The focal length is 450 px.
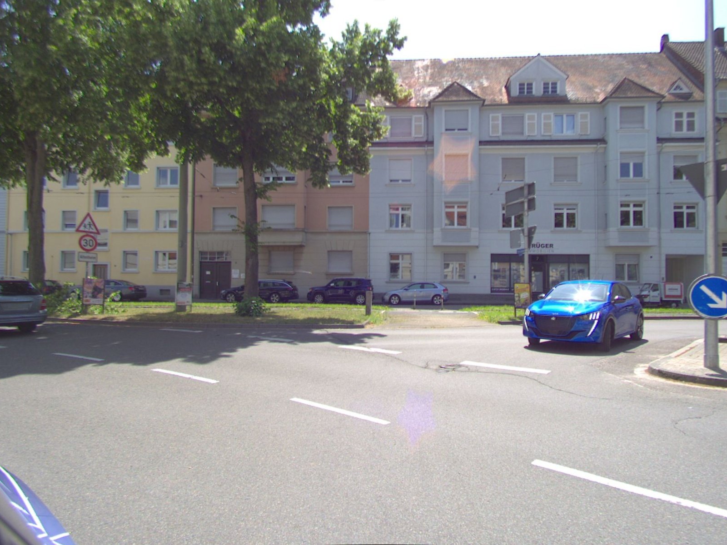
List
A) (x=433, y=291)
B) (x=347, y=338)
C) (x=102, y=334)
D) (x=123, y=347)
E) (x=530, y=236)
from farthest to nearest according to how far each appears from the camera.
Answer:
(x=433, y=291) > (x=530, y=236) > (x=102, y=334) > (x=347, y=338) > (x=123, y=347)

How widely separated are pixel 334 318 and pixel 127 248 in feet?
86.2

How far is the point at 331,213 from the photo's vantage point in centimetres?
3256

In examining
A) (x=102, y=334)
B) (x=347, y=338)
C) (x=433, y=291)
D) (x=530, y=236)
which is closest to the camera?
(x=347, y=338)

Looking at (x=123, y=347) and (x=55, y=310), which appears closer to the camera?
(x=123, y=347)

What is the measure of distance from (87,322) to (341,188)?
20.7 m

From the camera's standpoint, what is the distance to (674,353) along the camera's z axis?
27.2ft

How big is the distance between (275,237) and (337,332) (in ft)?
70.7

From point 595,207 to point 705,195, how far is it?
7233 mm

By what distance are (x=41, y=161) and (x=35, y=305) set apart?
10160 millimetres

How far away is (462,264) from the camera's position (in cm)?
3187

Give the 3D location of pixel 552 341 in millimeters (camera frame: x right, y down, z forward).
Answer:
(4121, 1469, 9727)

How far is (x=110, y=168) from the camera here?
62.9 feet

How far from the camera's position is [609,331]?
8.83 meters

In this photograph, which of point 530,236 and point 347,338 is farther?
point 530,236

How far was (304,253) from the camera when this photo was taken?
3255cm

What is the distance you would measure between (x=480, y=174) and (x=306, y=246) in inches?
520

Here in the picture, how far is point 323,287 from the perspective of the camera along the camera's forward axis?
27.9 meters

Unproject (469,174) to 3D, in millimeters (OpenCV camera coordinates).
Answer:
(7191, -6458, 30499)

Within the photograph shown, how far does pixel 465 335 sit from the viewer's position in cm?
1087

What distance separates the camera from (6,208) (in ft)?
116

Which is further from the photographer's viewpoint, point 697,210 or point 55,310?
point 697,210

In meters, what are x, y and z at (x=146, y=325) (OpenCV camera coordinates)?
(-6.22, 1.48, 13.34)
